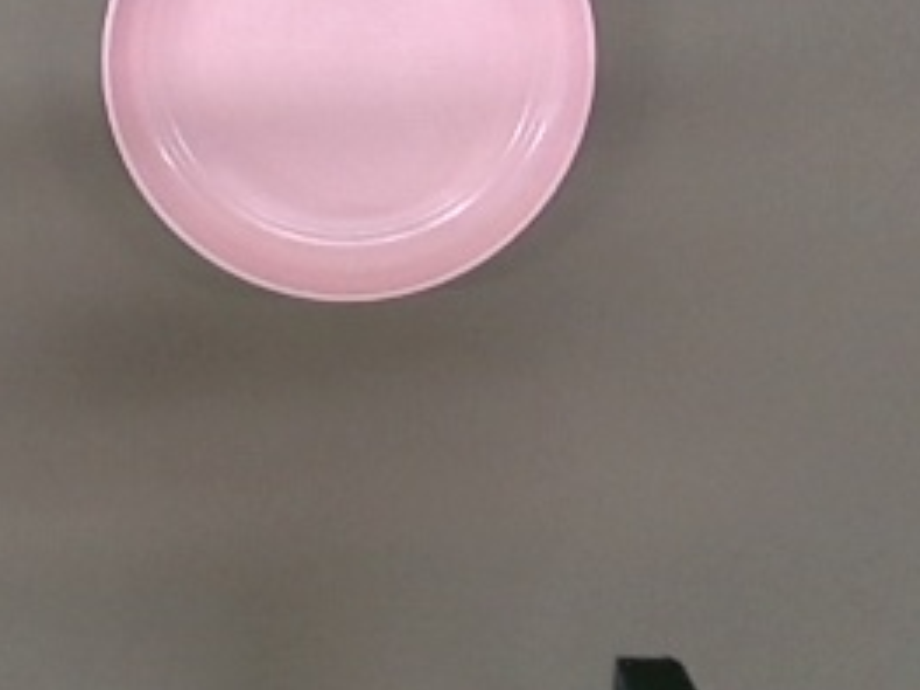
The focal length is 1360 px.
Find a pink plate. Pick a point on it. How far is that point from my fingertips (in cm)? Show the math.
Where the fingertips would meet: at (216, 689), depth ≈ 16.4 cm
Pink plate: at (351, 57), depth ≈ 56.6 cm
Forward = object depth − fingertip depth = 56.6 − 16.4 = 40.2 cm
Right of the fingertips ≈ 3.1 cm
Down from the fingertips ≈ -11.1 cm
Straight-line distance = √(forward² + right² + down²) = √(40.2² + 3.1² + (-11.1)²) = 41.8 cm
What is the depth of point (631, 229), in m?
0.588
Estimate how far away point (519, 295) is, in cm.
59.6
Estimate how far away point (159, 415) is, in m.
0.611
